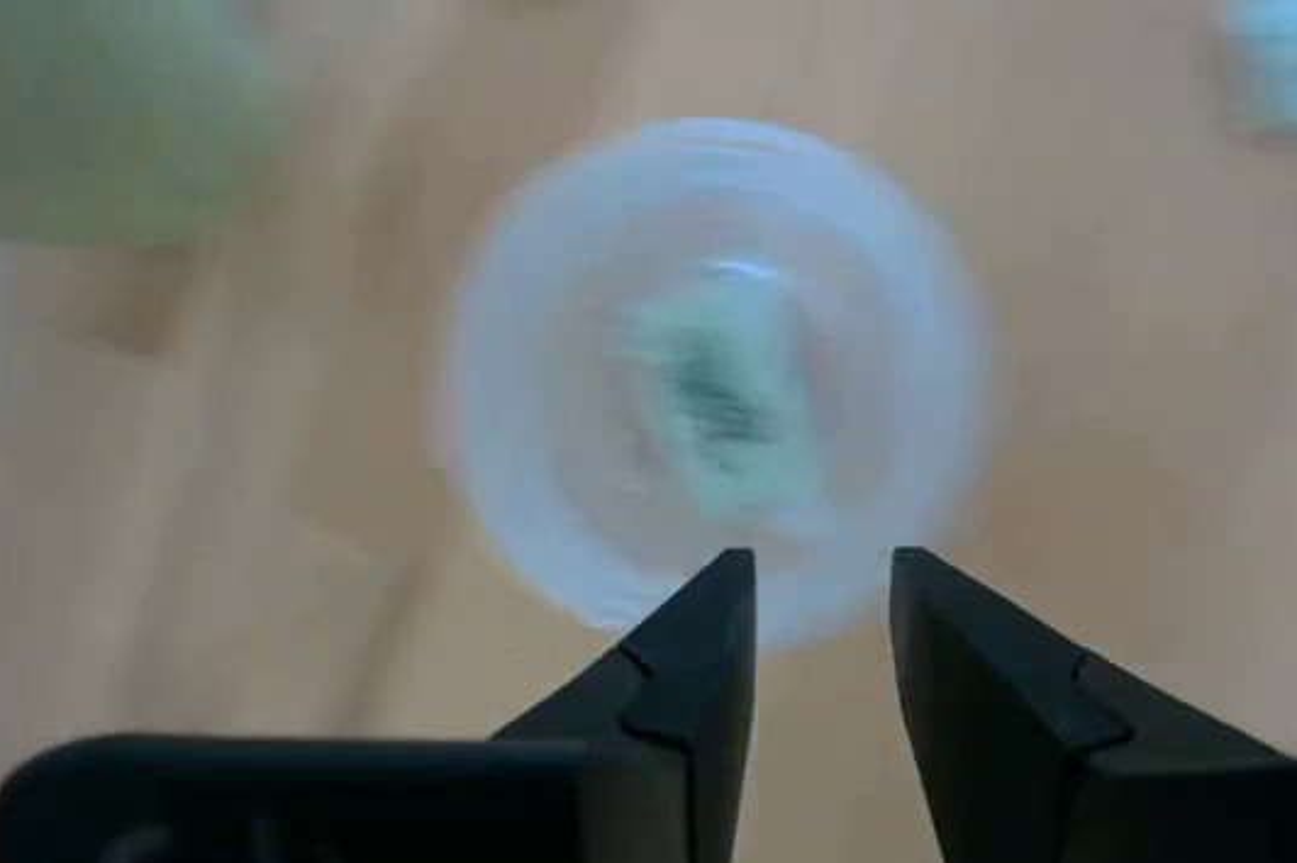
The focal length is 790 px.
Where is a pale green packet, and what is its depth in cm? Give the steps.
Location: (715, 379)
Endpoints: (697, 282), (747, 516)
Size in pixels = √((747 − 697)² + (516 − 282)²) = 239 px
True size ≈ 5.4 cm
Depth = focal length × true size / size in pixels = 790 × 5.4 / 239 = 17.8 cm
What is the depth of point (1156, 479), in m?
0.21
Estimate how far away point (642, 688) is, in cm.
6.6
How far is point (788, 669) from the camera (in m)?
0.22
